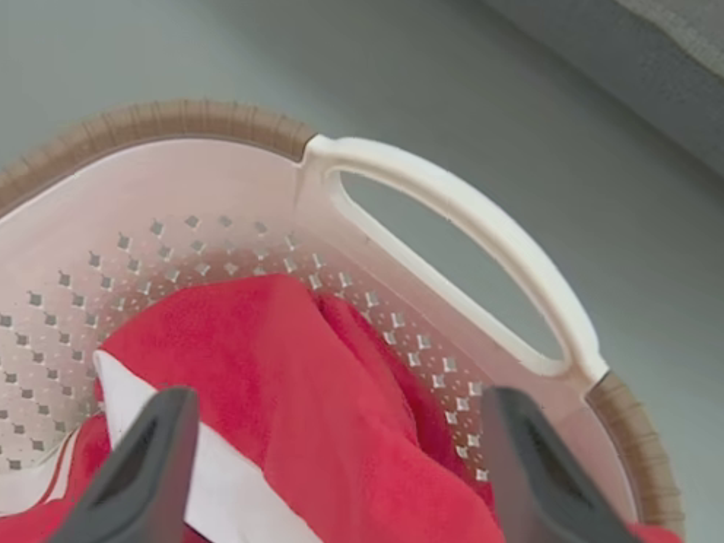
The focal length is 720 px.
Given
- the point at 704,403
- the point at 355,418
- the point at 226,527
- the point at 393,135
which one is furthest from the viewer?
the point at 393,135

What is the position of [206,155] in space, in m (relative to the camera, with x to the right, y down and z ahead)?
(-0.052, -0.038, 0.242)

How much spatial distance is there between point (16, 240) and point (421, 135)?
0.905 feet

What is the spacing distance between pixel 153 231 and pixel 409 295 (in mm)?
97

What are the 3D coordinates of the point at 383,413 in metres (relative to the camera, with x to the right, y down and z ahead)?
(0.006, 0.037, 0.182)

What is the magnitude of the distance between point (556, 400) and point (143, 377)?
5.70 inches

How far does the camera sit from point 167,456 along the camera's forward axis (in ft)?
0.285

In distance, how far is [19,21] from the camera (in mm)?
461

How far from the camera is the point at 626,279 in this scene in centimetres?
42.1

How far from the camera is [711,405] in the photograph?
0.391 m

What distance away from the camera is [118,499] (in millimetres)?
80

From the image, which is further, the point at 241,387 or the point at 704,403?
the point at 704,403

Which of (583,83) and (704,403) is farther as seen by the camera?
(583,83)

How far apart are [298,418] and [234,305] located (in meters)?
0.064

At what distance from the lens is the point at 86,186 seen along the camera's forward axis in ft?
0.772

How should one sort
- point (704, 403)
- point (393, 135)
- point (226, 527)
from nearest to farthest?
1. point (226, 527)
2. point (704, 403)
3. point (393, 135)

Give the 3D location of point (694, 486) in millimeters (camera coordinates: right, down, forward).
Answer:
(179, 116, 369)

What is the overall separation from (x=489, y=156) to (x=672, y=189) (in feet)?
0.385

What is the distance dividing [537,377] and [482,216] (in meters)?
0.055

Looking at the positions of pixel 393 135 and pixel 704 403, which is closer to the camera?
pixel 704 403

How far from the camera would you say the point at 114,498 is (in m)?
0.080

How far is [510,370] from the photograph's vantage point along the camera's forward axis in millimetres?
229

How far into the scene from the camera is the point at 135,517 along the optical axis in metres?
0.077
